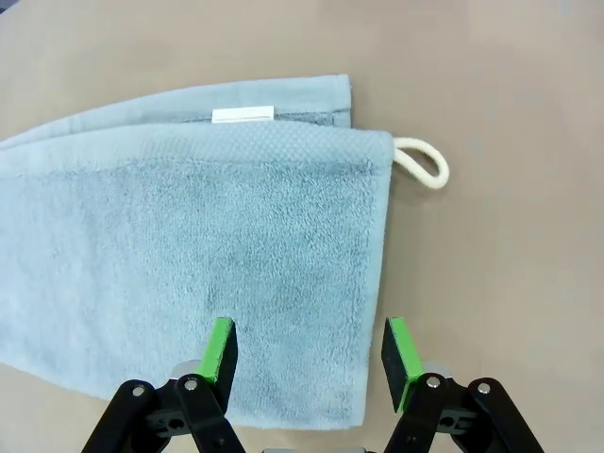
Question: Report the depth value at the spot at pixel (83, 109). Report lengths in cm. Leave out the unit.
Answer: 16.7

Question: Along the viewing direction, how far away is the blue towel at (188, 245) in cm? Leave out the unit.
Answer: 16.8

Question: Estimate depth: the spot at pixel (470, 276). Report lengths in cm. Leave out the unit.
Answer: 15.9

Question: Let me know whether the spot at pixel (427, 79) is farther from the camera than 20 cm. Yes or no?
Answer: no

Question: Between the spot at pixel (518, 50) and the spot at pixel (545, 386), which is nearer the lens?
Answer: spot at pixel (518, 50)

